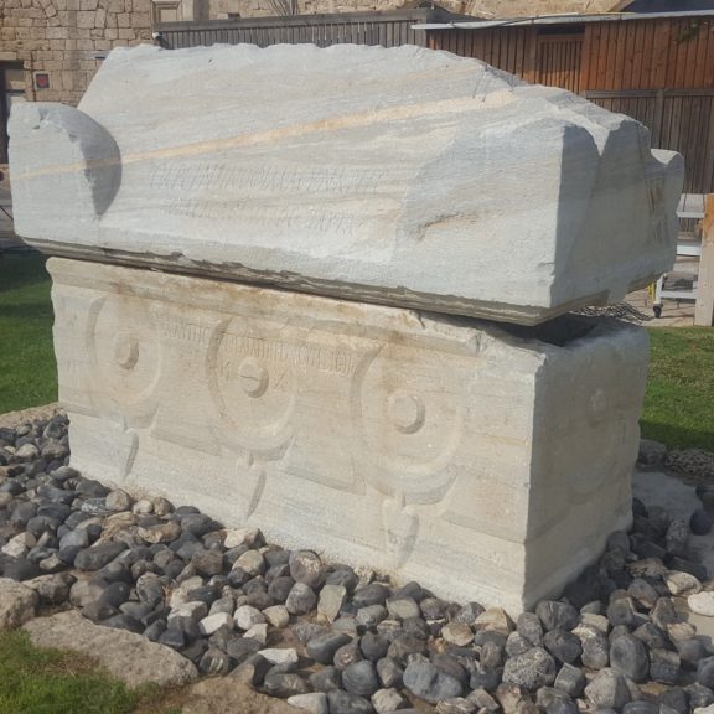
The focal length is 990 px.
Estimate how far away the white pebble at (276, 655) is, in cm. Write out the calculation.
Edges: (258, 654), (298, 655)
Actual size ≈ 10.6 cm
Size in pixels = √((298 - 258)² + (655 - 654)²) = 40 px
Distance = focal length × actual size / size in pixels = 990 × 10.6 / 40 = 262.4 cm
